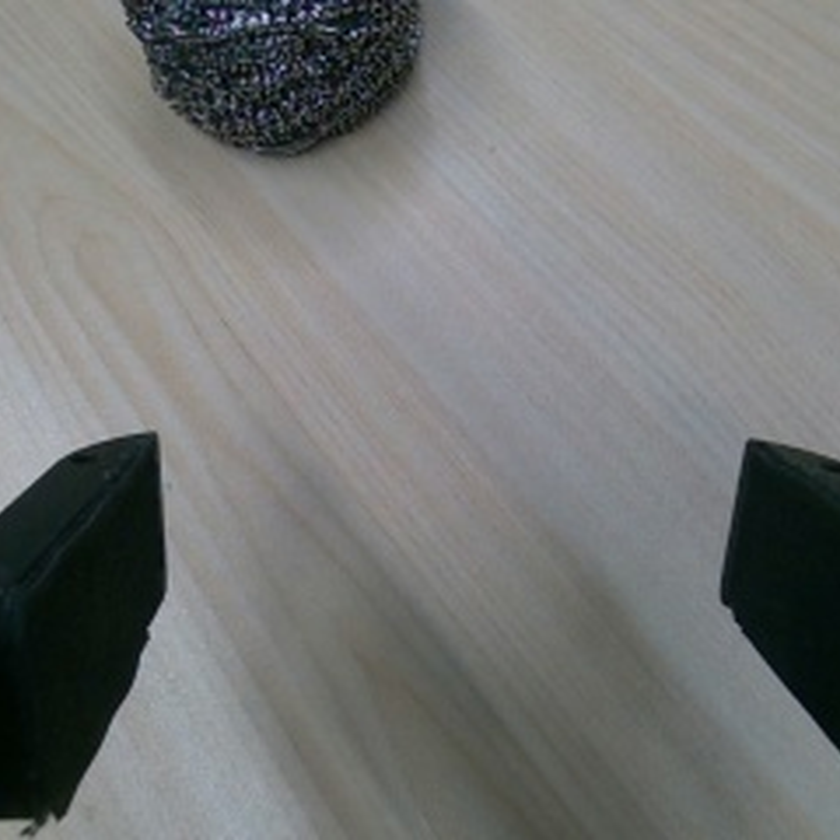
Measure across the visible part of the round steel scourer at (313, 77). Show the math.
Real span: about 5.0 cm
Edges: (152, 77), (404, 77)
Span in the image = 404 - 152 = 252 px
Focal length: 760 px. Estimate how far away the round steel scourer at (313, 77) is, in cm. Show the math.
Distance = focal length * real span / span in the image = 760 * 5.0 / 252 = 15.1 cm
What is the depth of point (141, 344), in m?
0.153
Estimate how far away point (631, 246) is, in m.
0.150
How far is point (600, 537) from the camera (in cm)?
13.4
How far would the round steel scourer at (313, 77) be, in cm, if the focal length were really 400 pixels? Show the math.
Distance = focal length * real span / span in the image = 400 * 5.0 / 252 = 7.9 cm
